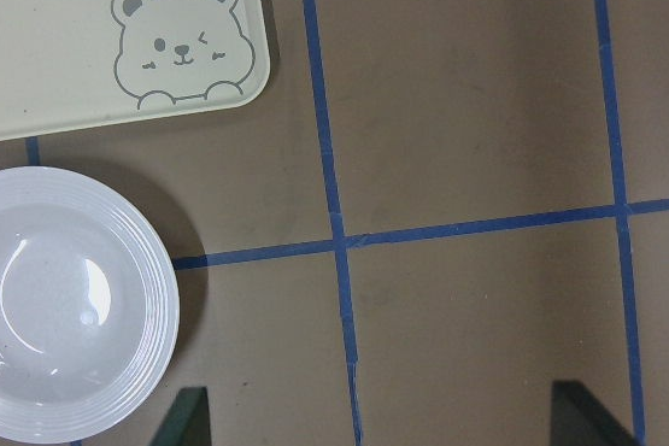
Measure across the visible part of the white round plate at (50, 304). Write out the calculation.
True size ≈ 22.4 cm
Edge pixels: (63, 170), (63, 442)
Size in pixels = 442 - 170 = 272 px
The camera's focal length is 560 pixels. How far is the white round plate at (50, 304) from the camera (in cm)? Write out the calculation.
Depth = focal length × true size / size in pixels = 560 × 22.4 / 272 = 46.1 cm
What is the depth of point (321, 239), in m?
0.47
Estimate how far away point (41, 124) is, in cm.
46.6
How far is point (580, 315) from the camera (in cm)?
47.7
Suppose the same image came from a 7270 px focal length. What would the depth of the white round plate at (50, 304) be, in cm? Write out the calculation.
Depth = focal length × true size / size in pixels = 7270 × 22.4 / 272 = 598.7 cm
